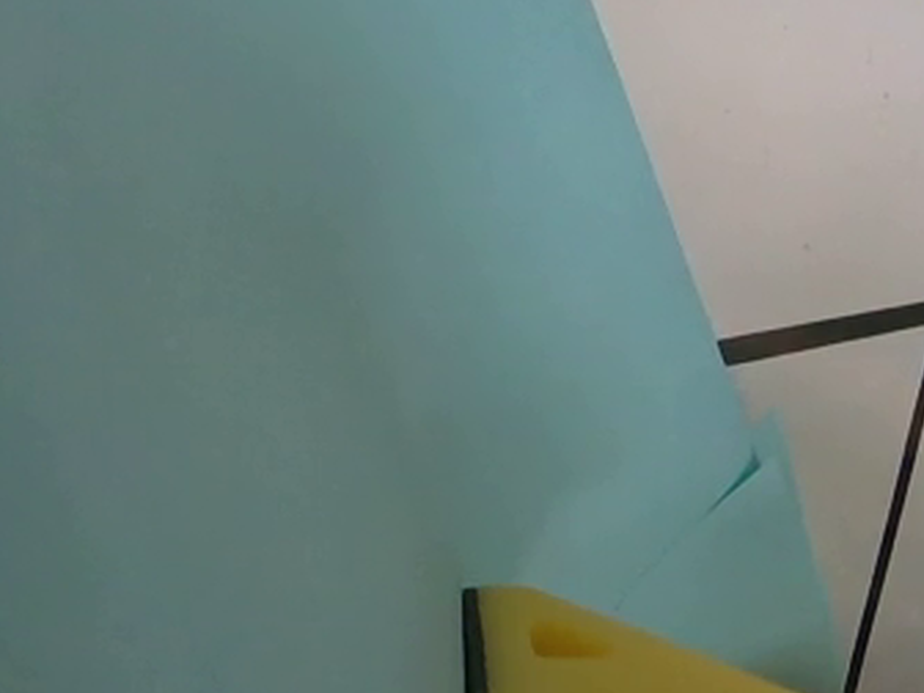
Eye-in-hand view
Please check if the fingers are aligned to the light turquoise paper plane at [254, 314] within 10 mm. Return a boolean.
False
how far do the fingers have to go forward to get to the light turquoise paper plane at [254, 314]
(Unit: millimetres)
11 mm.
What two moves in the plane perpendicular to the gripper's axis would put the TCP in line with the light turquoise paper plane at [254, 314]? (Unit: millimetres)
Left by 18 mm / up by 26 mm.
